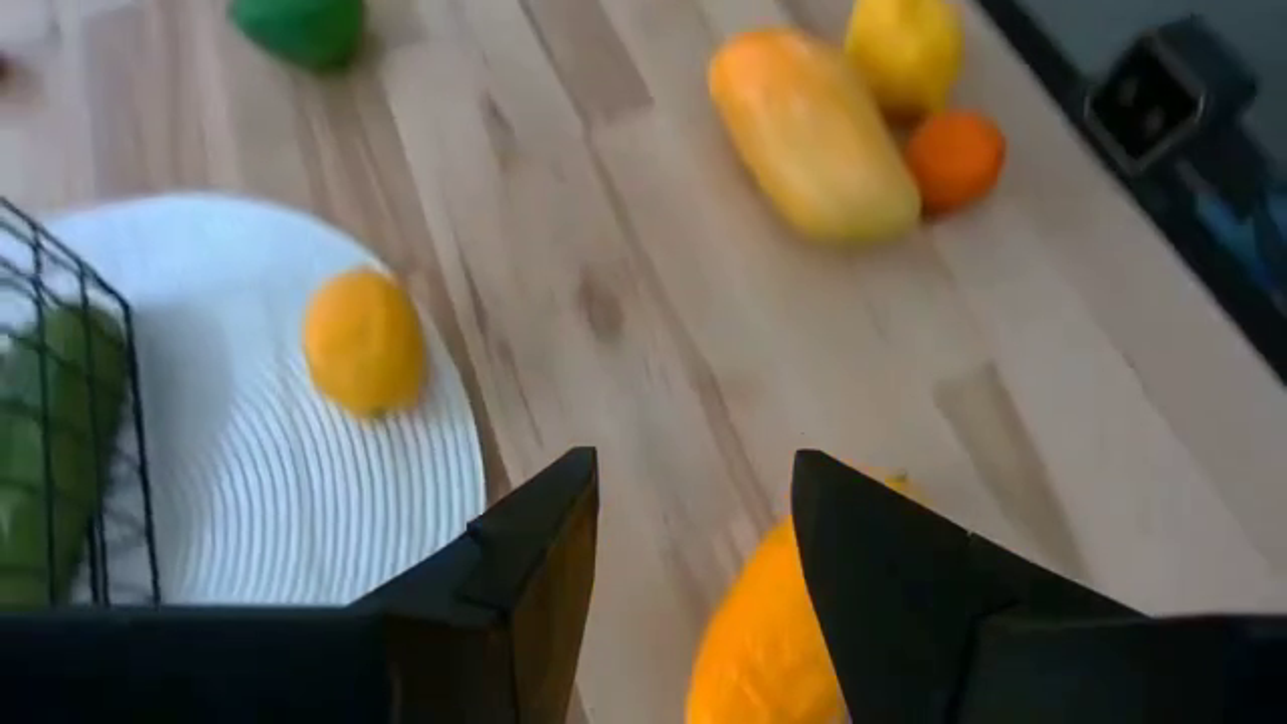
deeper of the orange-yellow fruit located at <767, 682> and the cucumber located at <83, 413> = the cucumber
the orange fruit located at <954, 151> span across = 4.1 cm
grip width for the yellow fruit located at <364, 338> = 4.5 cm
